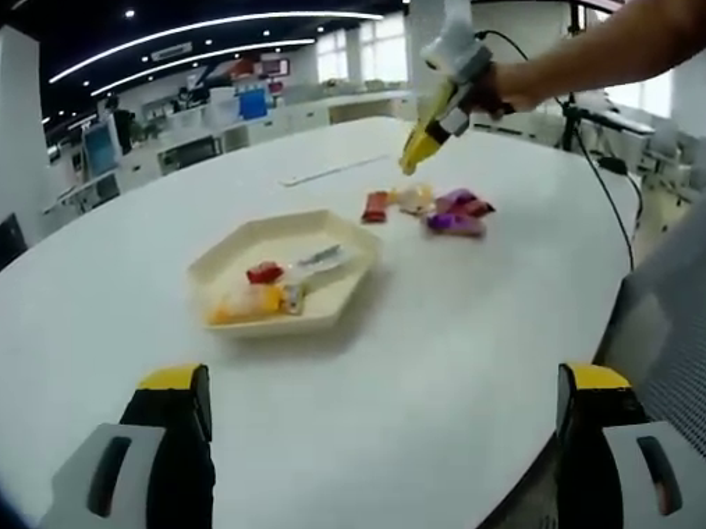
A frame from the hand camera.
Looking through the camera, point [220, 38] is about 4618 millimetres away.
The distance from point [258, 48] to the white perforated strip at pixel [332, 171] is 6899 millimetres.
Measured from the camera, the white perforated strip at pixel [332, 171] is 630 millimetres away.
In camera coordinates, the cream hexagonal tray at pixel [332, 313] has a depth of 241 millimetres.
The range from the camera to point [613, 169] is 549 millimetres.
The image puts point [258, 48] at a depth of 5162 millimetres.
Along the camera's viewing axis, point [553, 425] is 151 millimetres out.
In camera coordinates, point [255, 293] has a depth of 276 millimetres.
